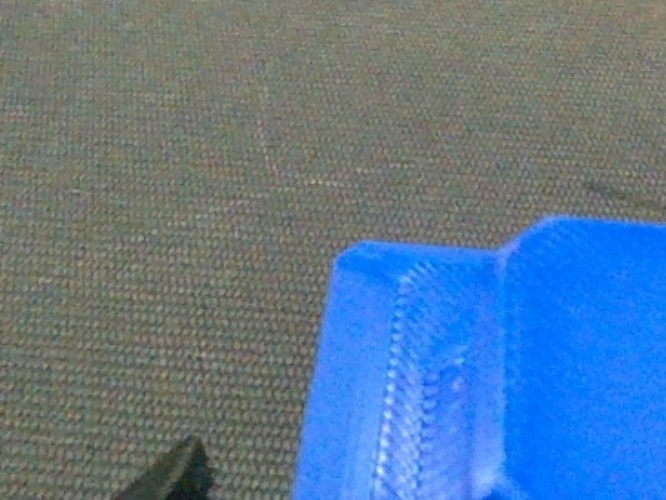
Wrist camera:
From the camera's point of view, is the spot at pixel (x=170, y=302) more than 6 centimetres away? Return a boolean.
True
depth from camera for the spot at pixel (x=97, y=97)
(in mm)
It's 194 millimetres away.
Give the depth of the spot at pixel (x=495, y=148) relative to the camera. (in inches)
6.6 inches.
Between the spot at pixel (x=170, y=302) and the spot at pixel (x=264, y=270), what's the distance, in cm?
I get 1.9 centimetres.
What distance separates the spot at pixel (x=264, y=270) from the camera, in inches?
It's about 5.8 inches away.
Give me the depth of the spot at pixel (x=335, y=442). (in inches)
About 2.9 inches.
